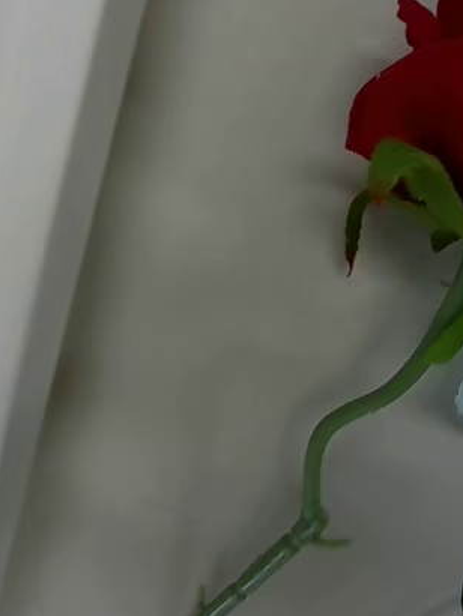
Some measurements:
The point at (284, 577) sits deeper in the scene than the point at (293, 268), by 4.1 centimeters.
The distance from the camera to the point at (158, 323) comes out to 16.8 centimeters.
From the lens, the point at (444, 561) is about 20.6 centimeters away.
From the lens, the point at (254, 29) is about 13.9 centimeters away.
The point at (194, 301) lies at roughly 16.6 centimeters from the camera.
